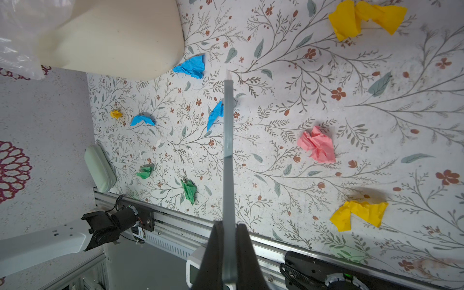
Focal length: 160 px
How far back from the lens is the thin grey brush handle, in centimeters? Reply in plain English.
It's about 7.4 cm away.
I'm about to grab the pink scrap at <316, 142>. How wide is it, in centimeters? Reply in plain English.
About 4.0 cm, judging by the image.
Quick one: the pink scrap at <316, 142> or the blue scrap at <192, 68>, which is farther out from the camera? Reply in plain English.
The blue scrap, I'd say.
